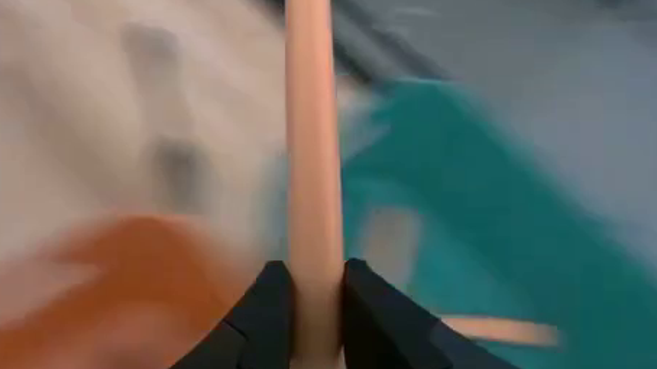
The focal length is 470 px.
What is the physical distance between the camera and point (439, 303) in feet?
1.308

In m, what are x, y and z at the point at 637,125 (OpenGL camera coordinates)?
(1.144, 0.219, -1.887)

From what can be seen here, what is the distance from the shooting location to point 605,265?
14.49 inches

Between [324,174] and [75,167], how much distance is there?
35.7 centimetres

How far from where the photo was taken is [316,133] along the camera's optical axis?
3.62 inches

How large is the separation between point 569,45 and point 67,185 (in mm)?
2113

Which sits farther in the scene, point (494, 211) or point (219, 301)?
point (494, 211)

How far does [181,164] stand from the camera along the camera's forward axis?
0.403 metres

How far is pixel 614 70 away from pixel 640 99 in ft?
0.501

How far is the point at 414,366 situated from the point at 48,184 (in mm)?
386

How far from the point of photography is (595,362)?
1.293 feet

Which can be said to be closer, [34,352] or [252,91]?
[34,352]

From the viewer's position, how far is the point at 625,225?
1.635 meters

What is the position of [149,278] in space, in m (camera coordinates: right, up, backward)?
(-0.119, -0.063, -0.300)

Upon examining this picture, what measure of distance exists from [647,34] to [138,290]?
2505 millimetres

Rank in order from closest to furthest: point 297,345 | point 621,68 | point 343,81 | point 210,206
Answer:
point 297,345, point 210,206, point 343,81, point 621,68

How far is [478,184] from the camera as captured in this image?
0.410 meters

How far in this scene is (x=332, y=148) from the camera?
92mm

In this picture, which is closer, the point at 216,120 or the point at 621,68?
the point at 216,120

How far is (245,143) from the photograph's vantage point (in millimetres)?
430

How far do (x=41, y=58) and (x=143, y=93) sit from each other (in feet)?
0.339

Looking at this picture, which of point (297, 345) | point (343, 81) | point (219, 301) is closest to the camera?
point (297, 345)

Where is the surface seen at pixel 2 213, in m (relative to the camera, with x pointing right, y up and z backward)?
(-0.257, -0.023, -0.343)
